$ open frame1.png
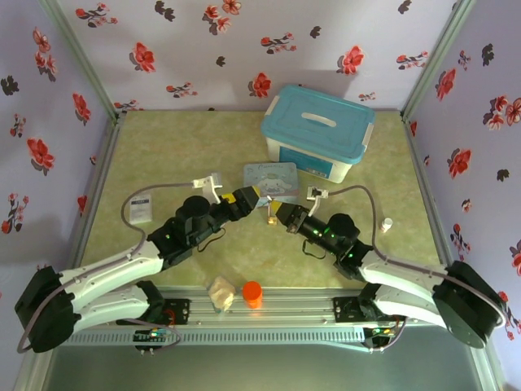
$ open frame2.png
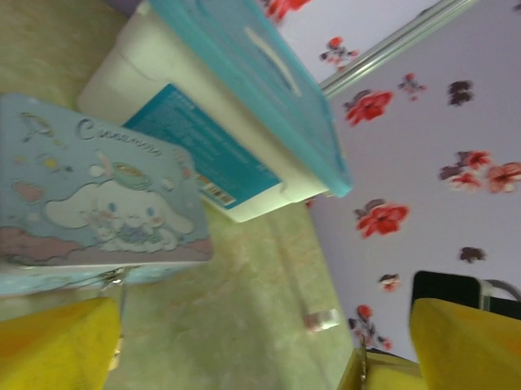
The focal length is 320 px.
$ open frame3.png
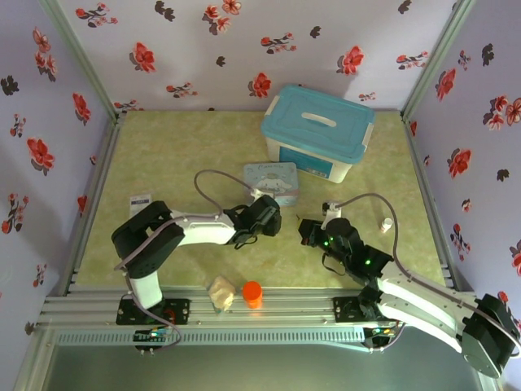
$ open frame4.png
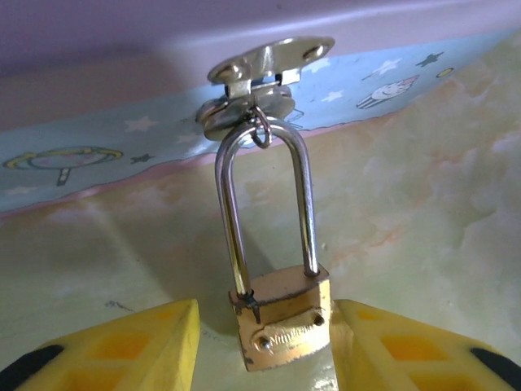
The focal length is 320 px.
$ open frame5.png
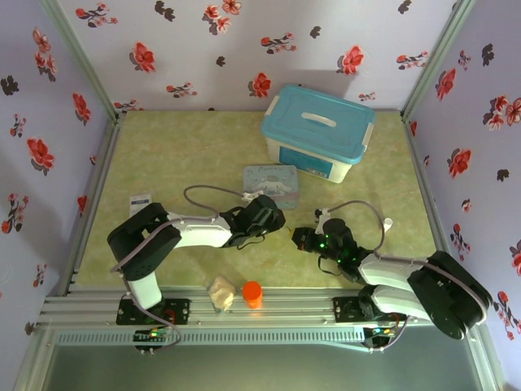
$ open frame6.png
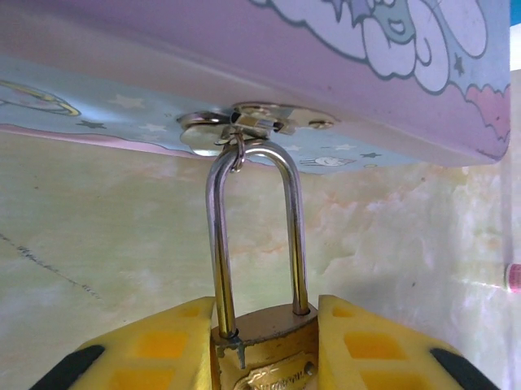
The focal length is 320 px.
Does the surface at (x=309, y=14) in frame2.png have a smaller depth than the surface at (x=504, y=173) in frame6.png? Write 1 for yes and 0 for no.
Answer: 0
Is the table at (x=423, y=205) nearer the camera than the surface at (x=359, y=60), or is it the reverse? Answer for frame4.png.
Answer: surface at (x=359, y=60)
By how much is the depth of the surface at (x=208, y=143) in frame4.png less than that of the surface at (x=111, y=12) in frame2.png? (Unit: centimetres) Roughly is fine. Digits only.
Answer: 40
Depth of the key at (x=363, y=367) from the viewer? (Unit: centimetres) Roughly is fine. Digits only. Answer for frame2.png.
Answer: 13
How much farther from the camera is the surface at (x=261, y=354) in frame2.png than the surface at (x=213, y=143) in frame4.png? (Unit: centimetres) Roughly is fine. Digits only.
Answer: 32
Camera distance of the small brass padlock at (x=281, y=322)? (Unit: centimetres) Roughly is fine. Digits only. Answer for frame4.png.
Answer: 9
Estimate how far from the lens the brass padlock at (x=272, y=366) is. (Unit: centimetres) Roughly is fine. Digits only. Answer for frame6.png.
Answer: 8
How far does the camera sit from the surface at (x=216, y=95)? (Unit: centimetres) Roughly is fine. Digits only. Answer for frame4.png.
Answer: 6
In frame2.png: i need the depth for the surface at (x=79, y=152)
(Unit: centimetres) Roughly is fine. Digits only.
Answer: 24
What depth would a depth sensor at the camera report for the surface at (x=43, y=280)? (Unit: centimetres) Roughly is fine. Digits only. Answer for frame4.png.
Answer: 10
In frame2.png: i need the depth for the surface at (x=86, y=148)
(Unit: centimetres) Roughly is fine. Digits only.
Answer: 25
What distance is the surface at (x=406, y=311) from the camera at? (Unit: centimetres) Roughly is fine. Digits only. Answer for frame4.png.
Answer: 12
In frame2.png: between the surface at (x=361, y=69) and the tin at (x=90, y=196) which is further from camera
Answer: surface at (x=361, y=69)
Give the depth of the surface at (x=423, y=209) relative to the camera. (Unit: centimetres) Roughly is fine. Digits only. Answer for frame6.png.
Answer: 22
